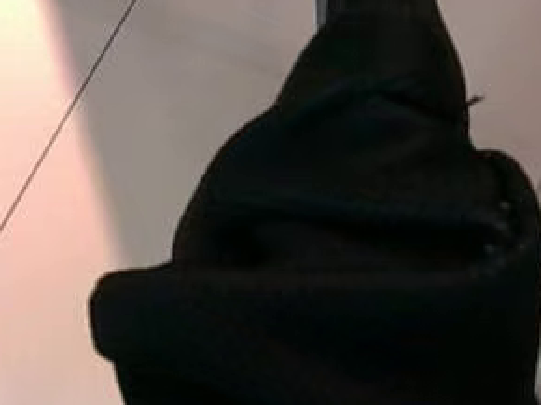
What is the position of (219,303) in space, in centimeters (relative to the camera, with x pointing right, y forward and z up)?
(-0.5, 6.9, -0.9)

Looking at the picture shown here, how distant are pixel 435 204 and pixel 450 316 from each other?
0.035 feet

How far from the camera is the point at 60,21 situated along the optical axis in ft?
3.43

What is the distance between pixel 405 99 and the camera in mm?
85

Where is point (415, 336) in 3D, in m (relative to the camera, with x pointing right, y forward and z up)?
(0.014, 0.071, -0.013)

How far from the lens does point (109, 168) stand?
968mm

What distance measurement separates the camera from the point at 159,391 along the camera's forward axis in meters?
0.07

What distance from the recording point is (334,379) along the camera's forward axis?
0.07 m

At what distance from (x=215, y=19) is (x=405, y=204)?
956mm

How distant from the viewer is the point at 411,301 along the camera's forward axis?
2.74 inches

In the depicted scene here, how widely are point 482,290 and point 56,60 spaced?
3.343ft

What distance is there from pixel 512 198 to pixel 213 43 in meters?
0.93

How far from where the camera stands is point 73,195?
0.97 meters

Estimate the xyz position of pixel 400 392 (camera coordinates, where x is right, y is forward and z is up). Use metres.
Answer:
(0.012, 0.071, -0.018)

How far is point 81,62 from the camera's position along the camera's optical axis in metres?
1.01

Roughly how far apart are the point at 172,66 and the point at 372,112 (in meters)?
0.93

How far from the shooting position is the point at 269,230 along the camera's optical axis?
3.07 inches

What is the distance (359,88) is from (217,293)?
3.0 centimetres
